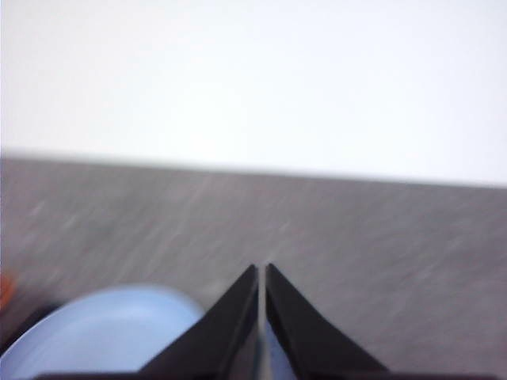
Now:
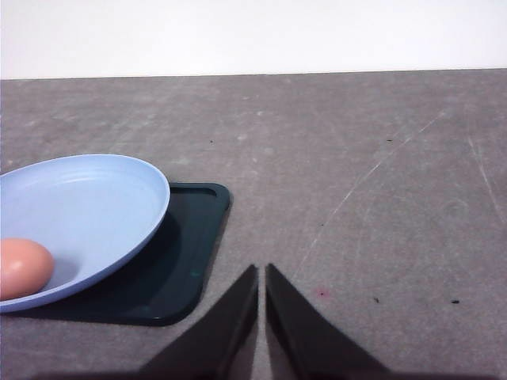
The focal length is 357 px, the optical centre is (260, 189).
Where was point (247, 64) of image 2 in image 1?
[270, 164]
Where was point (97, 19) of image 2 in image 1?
[135, 116]
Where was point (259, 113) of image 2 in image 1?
[283, 228]
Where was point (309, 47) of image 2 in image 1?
[329, 156]
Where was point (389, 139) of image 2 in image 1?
[407, 276]
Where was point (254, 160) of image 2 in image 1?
hidden
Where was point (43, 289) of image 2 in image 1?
out of view
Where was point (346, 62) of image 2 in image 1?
[362, 171]
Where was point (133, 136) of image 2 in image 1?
[167, 250]
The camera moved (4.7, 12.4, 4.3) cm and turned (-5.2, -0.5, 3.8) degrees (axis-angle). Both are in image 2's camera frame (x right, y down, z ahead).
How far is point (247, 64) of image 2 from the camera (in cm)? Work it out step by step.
Same point in image 1: (270, 164)
Lens distortion: small
With the camera's turn undone = (270, 164) rotated by (5.2, 0.5, -3.8) degrees = (270, 130)
Disparity in y = 130 − 64 = 66 px
Pixels from centre = 130 − 189 = -59 px
Depth = (focal length × move down − pixels from centre × move ahead) ÷ disparity = (357 × 12.4 − (-59) × 4.3) ÷ 66 = (4426.8 − (-253.7)) ÷ 66 = 4680.5 ÷ 66 = 70.9 cm
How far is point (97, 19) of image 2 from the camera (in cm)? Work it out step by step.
Same point in image 1: (135, 116)
Lens distortion: small
With the camera's turn undone = (135, 116) rotated by (5.2, 0.5, -3.8) degrees = (130, 90)
Disparity in y = 90 − 19 = 71 px
Pixels from centre = 90 − 189 = -99 px
Depth = (focal length × move down − pixels from centre × move ahead) ÷ disparity = (357 × 12.4 − (-99) × 4.3) ÷ 71 = (4426.8 − (-425.7)) ÷ 71 = 4852.5 ÷ 71 = 68.3 cm
